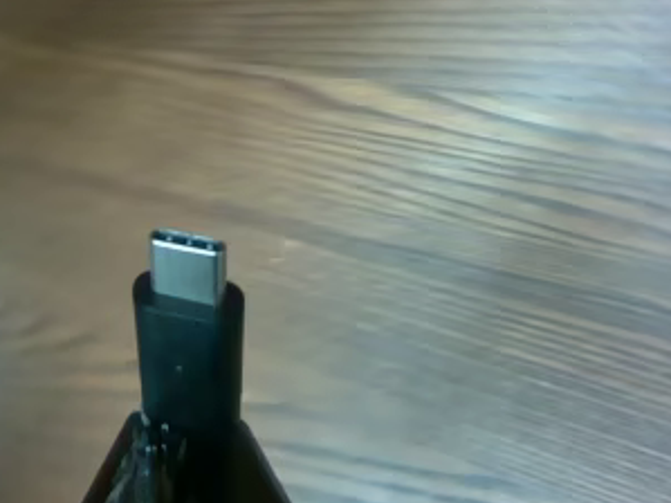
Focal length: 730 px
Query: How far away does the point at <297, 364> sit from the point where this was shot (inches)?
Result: 14.7 inches.
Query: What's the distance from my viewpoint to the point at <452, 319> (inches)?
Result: 13.7 inches.
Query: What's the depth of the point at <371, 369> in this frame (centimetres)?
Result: 36.2 centimetres.
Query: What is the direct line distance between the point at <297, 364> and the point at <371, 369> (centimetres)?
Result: 3.7 centimetres.
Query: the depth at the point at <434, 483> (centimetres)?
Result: 35.9 centimetres.
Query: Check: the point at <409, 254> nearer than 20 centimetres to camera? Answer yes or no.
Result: No.
